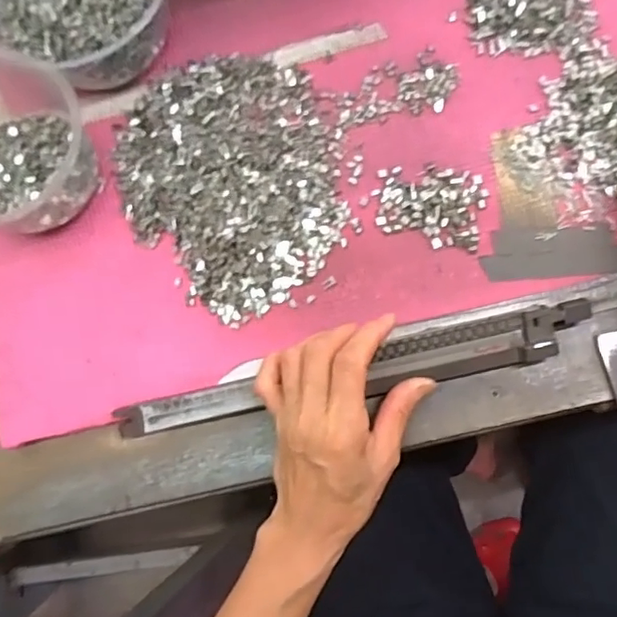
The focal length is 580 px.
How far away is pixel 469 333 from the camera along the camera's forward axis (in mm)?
364

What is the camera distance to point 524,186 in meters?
0.39

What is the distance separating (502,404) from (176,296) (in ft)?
0.76

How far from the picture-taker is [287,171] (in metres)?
0.41

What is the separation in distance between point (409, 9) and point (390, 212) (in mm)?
159

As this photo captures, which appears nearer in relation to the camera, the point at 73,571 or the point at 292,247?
the point at 292,247

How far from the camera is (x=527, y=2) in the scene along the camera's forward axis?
412 millimetres

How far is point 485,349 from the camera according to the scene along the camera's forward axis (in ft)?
1.19

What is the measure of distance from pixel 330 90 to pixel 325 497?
11.10 inches

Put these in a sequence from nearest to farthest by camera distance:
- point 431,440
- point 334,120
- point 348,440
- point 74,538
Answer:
point 348,440
point 431,440
point 334,120
point 74,538

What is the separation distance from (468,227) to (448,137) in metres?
0.07

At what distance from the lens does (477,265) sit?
385mm

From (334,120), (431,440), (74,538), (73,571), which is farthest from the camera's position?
(74,538)

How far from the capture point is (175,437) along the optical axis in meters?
0.40

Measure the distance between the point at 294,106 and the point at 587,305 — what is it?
0.24 meters

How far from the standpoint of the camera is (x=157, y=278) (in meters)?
0.41

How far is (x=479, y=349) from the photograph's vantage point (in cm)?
36.3

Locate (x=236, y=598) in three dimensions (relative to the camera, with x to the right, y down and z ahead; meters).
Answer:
(-0.043, 0.179, 0.351)

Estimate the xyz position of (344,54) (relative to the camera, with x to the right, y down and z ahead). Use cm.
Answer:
(2.8, -18.2, 44.0)

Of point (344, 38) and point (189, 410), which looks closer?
point (189, 410)

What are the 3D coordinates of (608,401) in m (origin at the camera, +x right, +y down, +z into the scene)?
(0.200, 0.061, 0.364)

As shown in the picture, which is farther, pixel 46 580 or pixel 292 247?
pixel 46 580

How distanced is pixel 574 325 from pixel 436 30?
23.4cm
